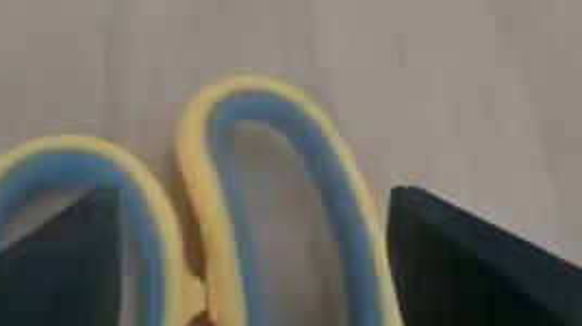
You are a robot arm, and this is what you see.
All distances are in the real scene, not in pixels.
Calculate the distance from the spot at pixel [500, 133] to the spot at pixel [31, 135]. 10.2 cm
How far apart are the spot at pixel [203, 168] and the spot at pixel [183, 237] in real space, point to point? 1.3 cm
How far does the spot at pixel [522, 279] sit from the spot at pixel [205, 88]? 8.7 cm
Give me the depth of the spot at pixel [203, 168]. 13.0 cm
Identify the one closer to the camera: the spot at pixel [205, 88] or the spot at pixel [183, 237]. The spot at pixel [183, 237]
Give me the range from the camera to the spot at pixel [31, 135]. 13.6 cm
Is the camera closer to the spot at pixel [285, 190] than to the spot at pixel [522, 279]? No
